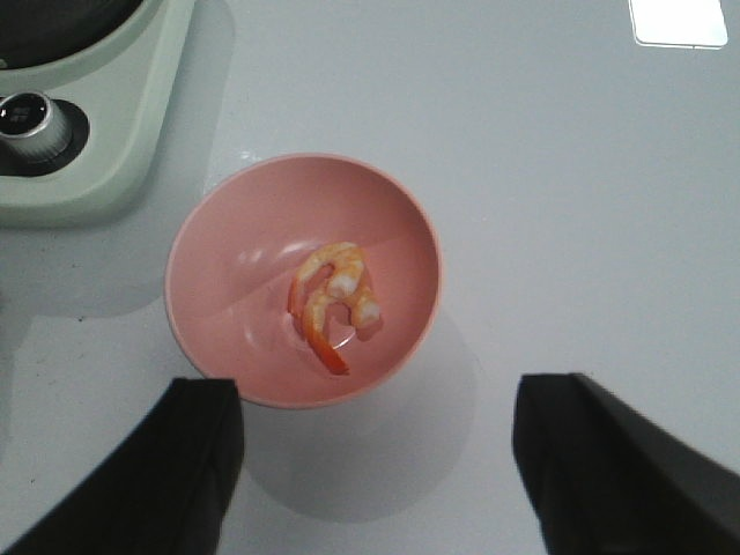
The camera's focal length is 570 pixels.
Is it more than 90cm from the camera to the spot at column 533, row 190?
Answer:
no
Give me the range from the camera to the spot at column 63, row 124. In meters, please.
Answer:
0.305m
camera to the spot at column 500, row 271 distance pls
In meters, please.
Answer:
0.344m
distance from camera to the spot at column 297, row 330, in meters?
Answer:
0.322m
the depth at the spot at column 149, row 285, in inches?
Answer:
13.5in
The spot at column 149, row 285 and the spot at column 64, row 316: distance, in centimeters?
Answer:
5.0cm
